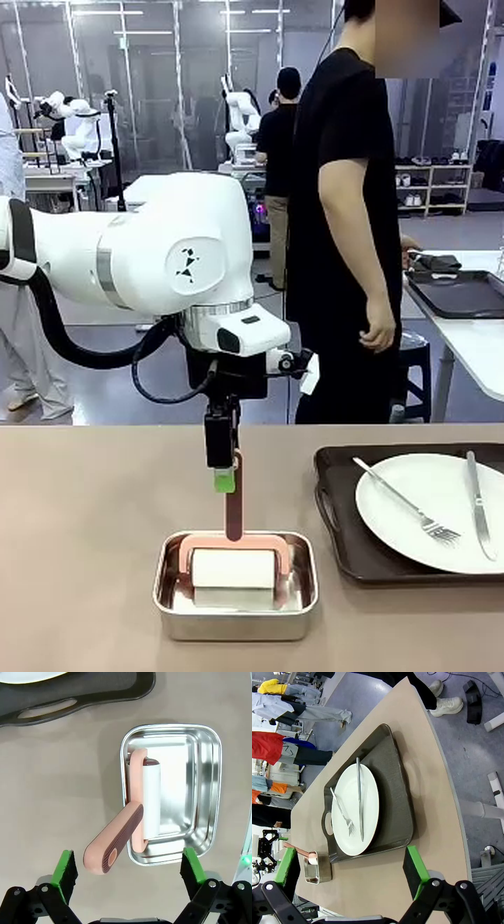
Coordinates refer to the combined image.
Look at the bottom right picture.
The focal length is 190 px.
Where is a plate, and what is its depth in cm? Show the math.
Pixel: (355, 809)
Edges: (354, 764), (355, 855)
Span in pixels = sqrt((355 - 354)^2 + (855 - 764)^2) = 91 px
True span ≈ 25.4 cm
Depth = focal length * true span / span in pixels = 190 * 25.4 / 91 = 53.0 cm
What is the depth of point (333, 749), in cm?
279.6
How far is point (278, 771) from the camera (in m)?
3.957
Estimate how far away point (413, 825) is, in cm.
34.1
